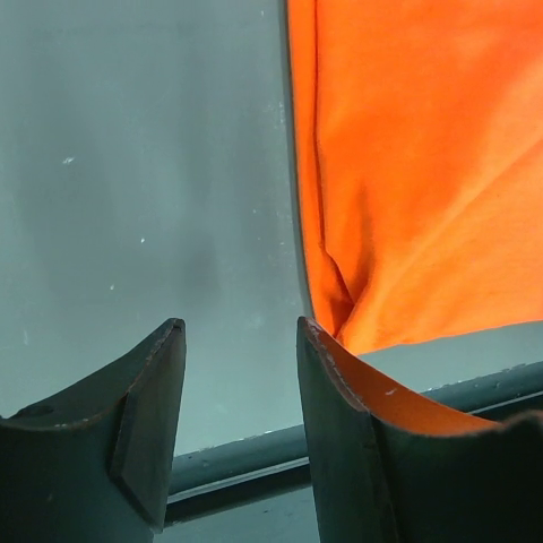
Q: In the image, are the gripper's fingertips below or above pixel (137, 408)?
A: In the image, the gripper's fingertips are above pixel (137, 408).
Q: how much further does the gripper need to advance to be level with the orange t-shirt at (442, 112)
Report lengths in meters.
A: 0.068 m more.
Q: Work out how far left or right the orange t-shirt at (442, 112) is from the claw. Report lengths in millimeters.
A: For the orange t-shirt at (442, 112): 74 mm to the right.
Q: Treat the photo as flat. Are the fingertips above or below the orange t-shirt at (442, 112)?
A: The fingertips appear below the orange t-shirt at (442, 112) in the photo.
